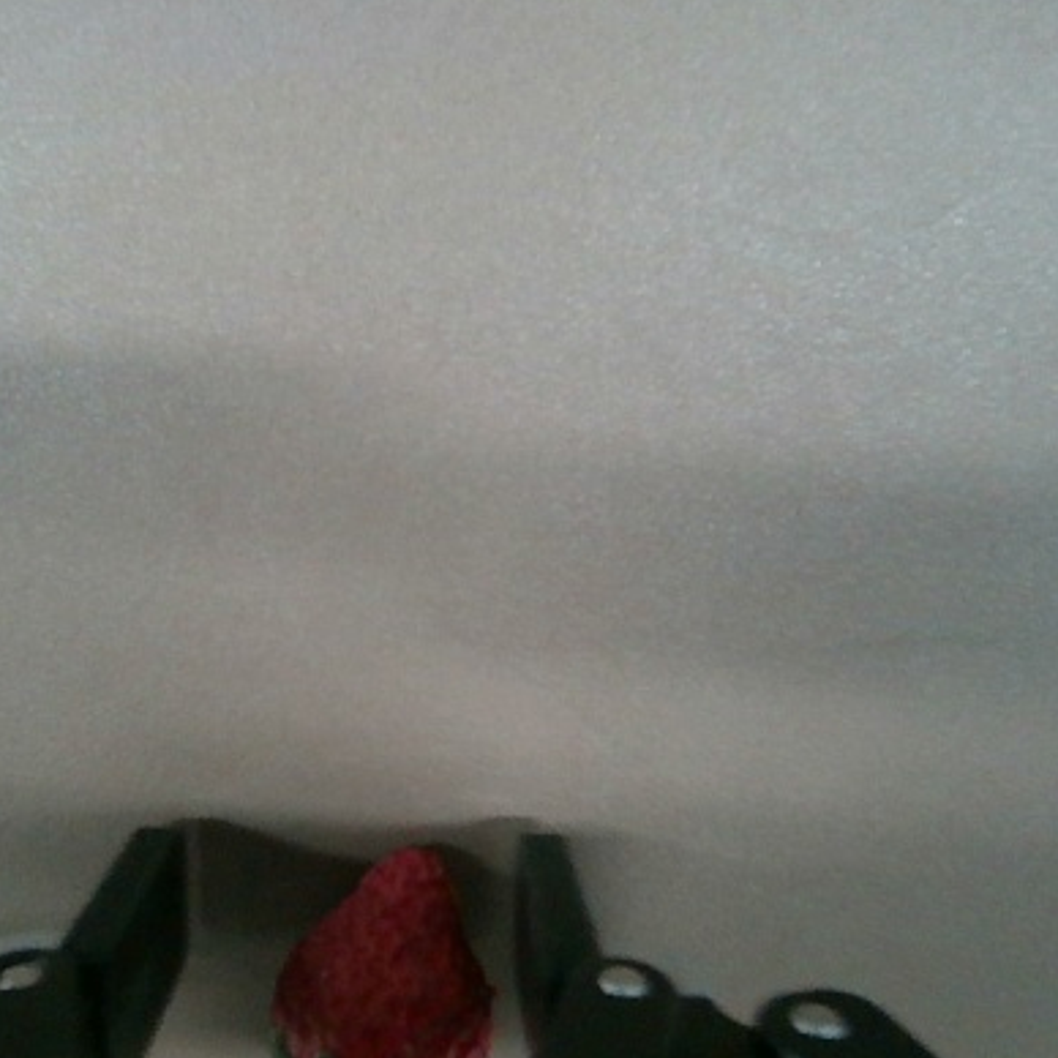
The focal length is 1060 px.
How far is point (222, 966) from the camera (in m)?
0.156
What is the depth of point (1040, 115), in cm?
13.8
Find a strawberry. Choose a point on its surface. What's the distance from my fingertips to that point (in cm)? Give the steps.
Where the fingertips would meet: at (348, 926), depth ≈ 16.4 cm
Strawberry: at (385, 993), depth ≈ 13.4 cm
Ahead = object depth − fingertip depth = 13.4 − 16.4 = -3.0 cm
Right of the fingertips ≈ 0.7 cm
Down from the fingertips ≈ -0.3 cm
Straight-line distance = √(ahead² + right² + down²) = √((-3.0)² + 0.7² + (-0.3)²) = 3.1 cm
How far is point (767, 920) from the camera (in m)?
0.155
